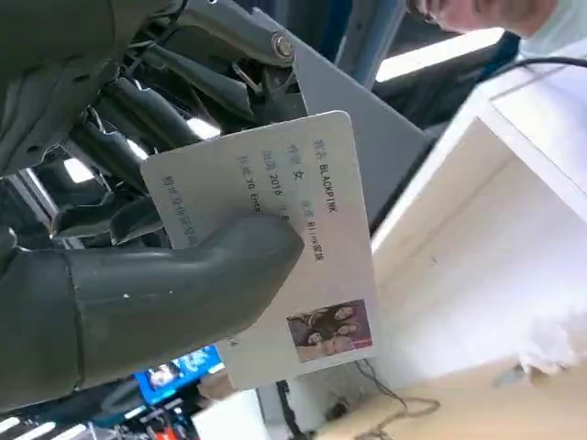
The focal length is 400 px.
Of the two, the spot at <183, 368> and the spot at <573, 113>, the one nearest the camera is the spot at <573, 113>.
